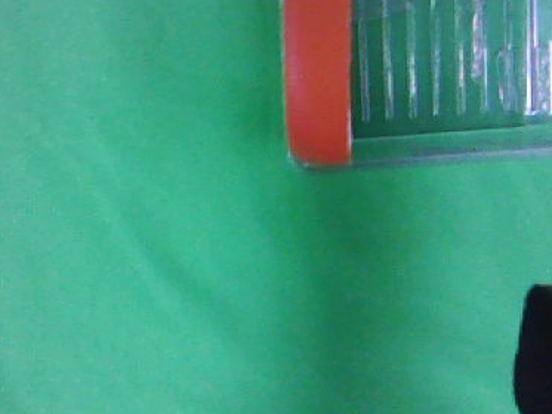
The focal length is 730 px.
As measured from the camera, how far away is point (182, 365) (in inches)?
14.36

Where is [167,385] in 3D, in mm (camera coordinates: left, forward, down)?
(54, 366, 88)

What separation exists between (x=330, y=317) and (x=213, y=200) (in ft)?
0.27

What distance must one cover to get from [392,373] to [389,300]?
0.04 metres

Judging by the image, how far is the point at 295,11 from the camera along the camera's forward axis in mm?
207

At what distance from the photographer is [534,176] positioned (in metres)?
0.36

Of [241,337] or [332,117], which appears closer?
[332,117]

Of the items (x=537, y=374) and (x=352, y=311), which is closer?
(x=537, y=374)

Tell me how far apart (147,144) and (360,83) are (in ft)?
0.34

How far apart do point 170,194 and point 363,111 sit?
0.326 feet

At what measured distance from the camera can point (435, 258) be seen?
36.1 cm

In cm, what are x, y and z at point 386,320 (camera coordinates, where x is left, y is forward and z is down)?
(-5.3, 36.6, 5.5)

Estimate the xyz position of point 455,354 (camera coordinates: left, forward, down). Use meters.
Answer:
(-0.086, 0.372, 0.071)

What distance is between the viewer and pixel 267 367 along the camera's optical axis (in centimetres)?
36.7

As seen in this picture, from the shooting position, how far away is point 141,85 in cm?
33.7

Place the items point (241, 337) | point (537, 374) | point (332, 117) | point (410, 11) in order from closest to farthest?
point (537, 374)
point (332, 117)
point (410, 11)
point (241, 337)

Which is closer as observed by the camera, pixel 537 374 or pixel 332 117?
pixel 537 374

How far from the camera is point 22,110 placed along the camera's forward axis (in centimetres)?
33.5

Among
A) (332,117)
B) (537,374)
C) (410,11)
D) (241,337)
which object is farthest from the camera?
(241,337)

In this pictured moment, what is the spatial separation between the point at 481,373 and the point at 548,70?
149 millimetres

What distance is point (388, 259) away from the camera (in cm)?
36.0

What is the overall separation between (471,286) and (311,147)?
6.84 inches

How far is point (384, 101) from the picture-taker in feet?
1.13
